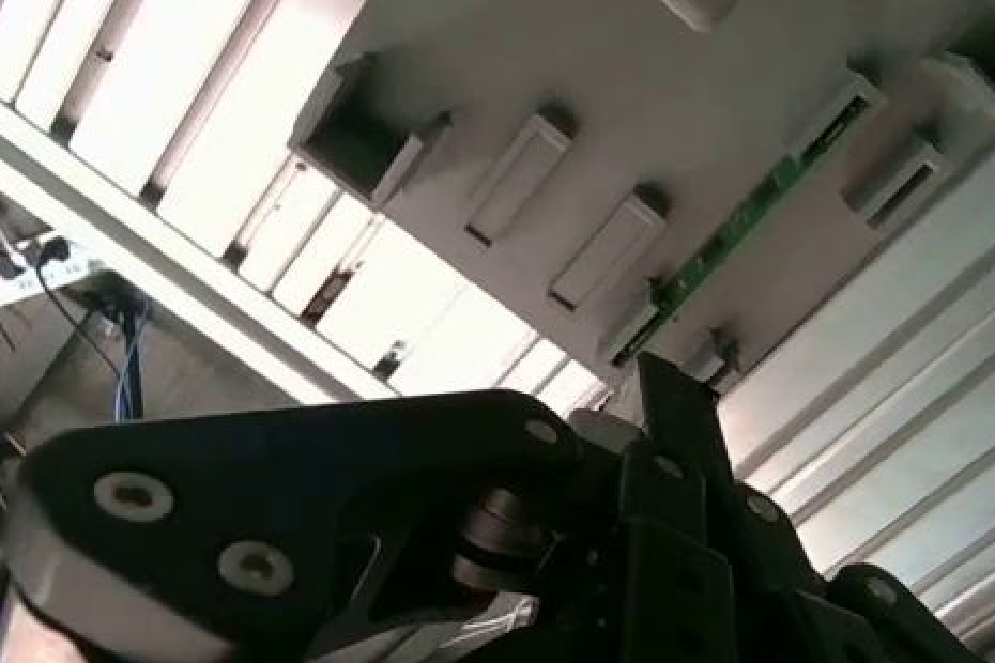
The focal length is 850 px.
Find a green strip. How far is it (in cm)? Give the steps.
Location: (794, 167)
Opposite edges: (657, 310), (862, 97)
Span in pixels = sqrt((862 - 657)^2 + (310 - 97)^2) = 296 px
True span: about 10.7 cm
Distance from the camera = focal length * true span / span in pixels = 850 * 10.7 / 296 = 30.7 cm
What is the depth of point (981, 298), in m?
0.358
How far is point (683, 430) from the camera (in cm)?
14.8
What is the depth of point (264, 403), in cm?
133.6
